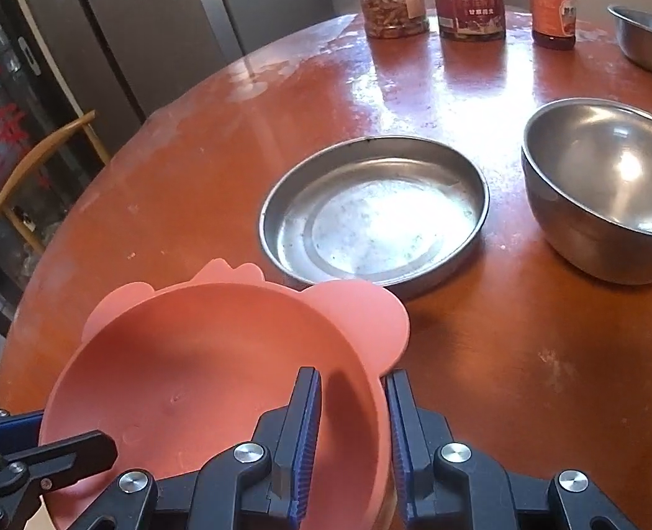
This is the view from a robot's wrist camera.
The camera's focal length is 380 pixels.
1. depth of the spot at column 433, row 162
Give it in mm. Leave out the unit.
248
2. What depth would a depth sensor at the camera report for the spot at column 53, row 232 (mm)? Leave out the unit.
1267
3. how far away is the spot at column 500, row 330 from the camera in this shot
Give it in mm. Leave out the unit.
171
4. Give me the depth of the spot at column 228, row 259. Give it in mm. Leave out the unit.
255
